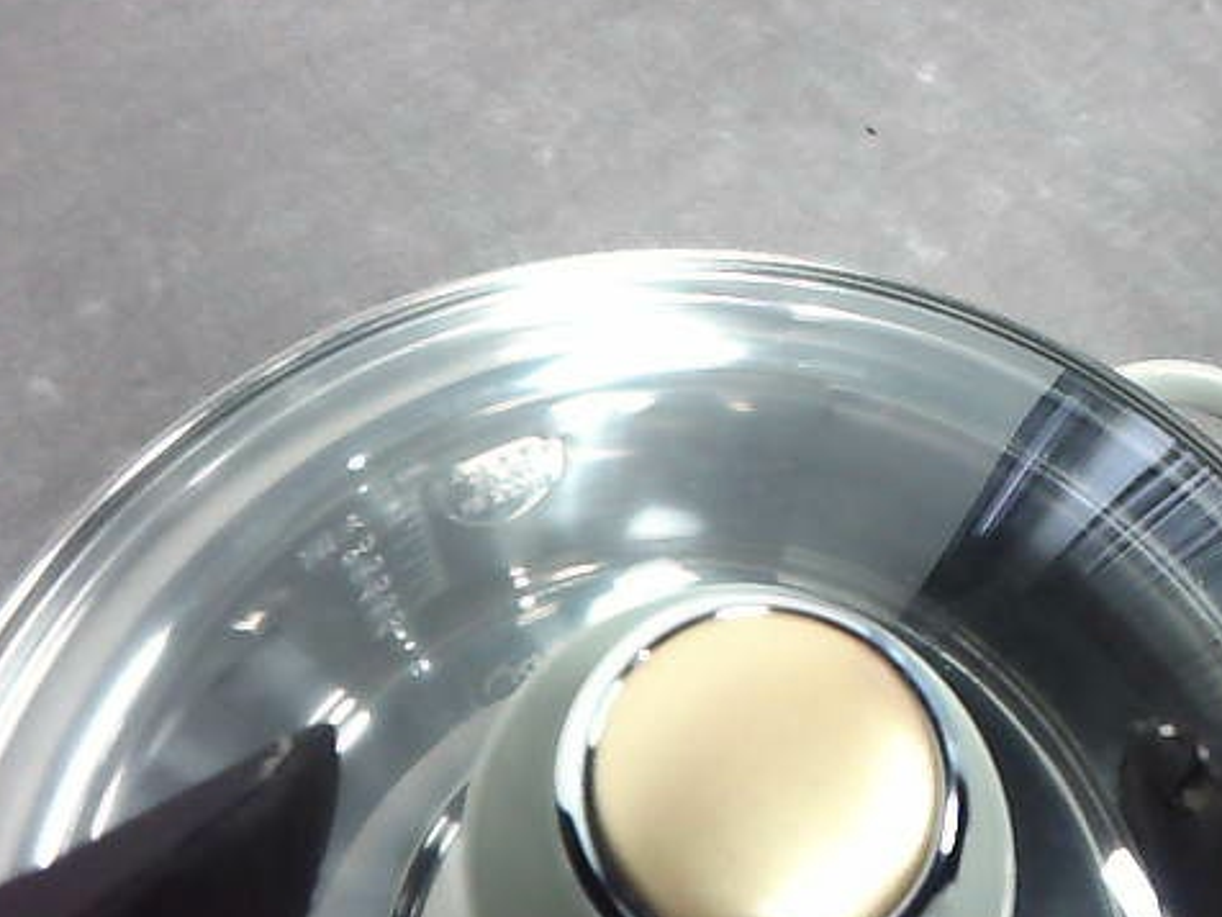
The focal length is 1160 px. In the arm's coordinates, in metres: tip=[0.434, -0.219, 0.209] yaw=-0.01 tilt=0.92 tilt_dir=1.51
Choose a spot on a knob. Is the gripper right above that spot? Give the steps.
Knob: at (766, 864)
Where the gripper would land: (734, 759)
Gap right in the image ≈ 0.003 m
Gap up in the image ≈ -0.012 m
Image right, in the arm's axes = (cos(yaw), sin(yaw)) = (cos(-0.01), sin(-0.01)) = (1.000, -0.010)
Image up, in the arm's axes = (-sin(yaw), cos(yaw)) = (0.010, 1.000)
Move = gap right × image right + gap up × image up = 0.003 × (1.000, -0.010) + (-0.012) × (0.010, 1.000) = (0.003, -0.012) m
Goal = tip + move = (0.434, -0.219) + (0.003, -0.012) = (0.437, -0.231) m
Length of the move = √(0.003² + (-0.012)²) = 0.012 m
Lined up (within 0.02 m)? 0.012 < 0.02, so yes
